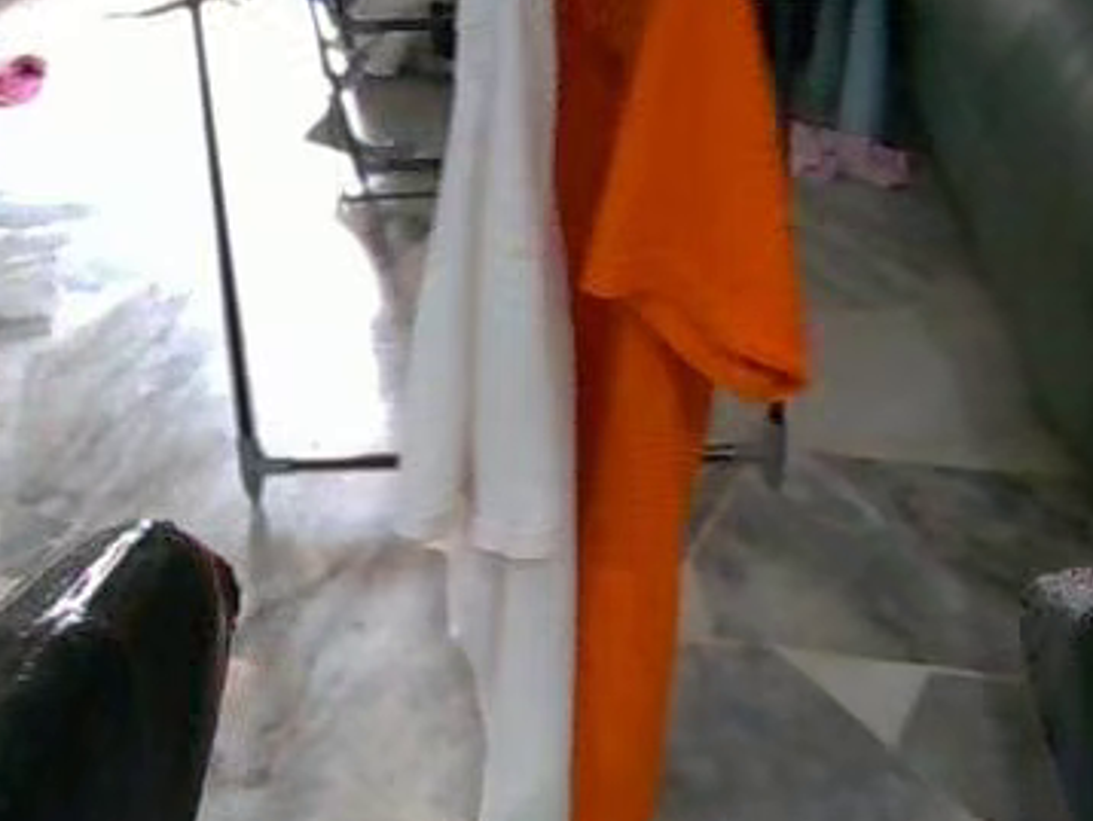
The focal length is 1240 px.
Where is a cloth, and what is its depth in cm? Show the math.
Pixel: (486, 489)
Edges: (410, 363), (569, 363)
Span in pixels = 569 - 410 = 159 px
True span ~ 8.8 cm
Distance = focal length * true span / span in pixels = 1240 * 8.8 / 159 = 68.6 cm
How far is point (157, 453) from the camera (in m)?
1.395
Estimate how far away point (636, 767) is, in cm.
83.1
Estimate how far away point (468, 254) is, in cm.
62.2
